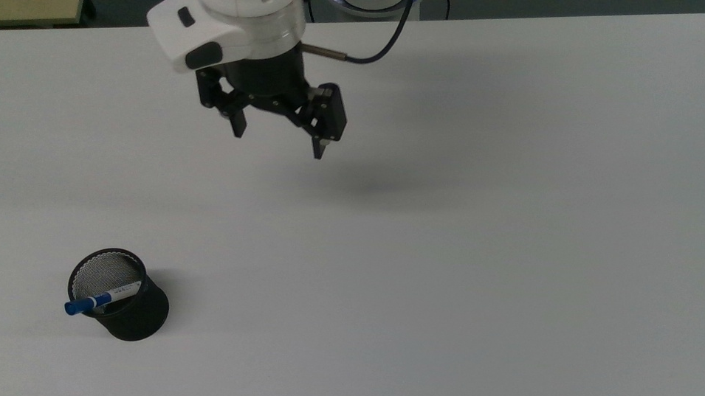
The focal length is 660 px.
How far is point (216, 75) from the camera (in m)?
0.662
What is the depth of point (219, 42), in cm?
54.4
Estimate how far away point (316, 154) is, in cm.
72.7
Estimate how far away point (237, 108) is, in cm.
68.0
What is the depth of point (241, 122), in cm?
73.2
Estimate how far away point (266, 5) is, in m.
0.528
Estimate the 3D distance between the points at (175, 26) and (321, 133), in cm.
18.8
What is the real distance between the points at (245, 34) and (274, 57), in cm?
4.8
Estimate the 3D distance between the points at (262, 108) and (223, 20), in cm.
14.7
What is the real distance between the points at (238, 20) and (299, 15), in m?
0.056
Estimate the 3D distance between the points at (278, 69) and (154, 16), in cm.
10.9
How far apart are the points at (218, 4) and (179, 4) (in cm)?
4.8
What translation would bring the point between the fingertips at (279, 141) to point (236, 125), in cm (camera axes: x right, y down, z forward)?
-4.2, -1.3, -2.2
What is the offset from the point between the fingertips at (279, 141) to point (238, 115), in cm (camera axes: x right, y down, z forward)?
-3.9, -2.4, -2.4
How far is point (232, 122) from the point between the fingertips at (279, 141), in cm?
5.4
